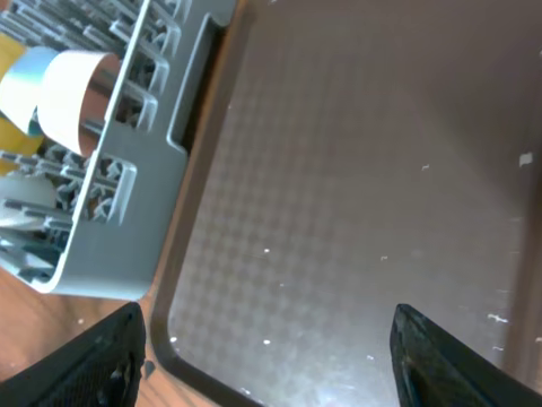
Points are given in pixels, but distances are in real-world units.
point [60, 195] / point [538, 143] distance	51 centimetres
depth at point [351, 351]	27 centimetres
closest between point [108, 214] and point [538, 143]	point [538, 143]
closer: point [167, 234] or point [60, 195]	point [167, 234]
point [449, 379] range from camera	7 centimetres
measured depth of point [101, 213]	34 centimetres
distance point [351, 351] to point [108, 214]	24 centimetres
